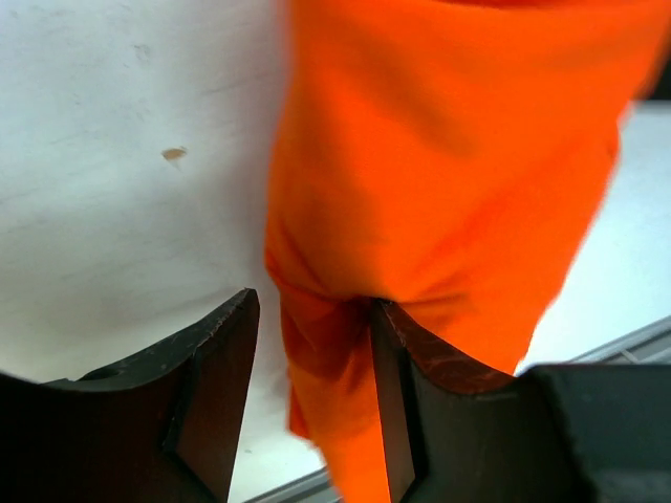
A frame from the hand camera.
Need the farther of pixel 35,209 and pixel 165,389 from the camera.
Pixel 35,209 is farther.
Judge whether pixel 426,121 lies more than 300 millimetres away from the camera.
No.
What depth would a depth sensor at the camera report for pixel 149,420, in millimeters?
About 65 millimetres.
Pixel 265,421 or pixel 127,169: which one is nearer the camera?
Pixel 127,169 is nearer the lens.
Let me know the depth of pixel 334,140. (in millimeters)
That's 124 millimetres.
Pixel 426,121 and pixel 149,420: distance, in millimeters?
They're about 106 millimetres apart.
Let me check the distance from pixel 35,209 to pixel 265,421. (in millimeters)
roughly 145 millimetres
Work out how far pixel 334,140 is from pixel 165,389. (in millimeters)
I get 84 millimetres.
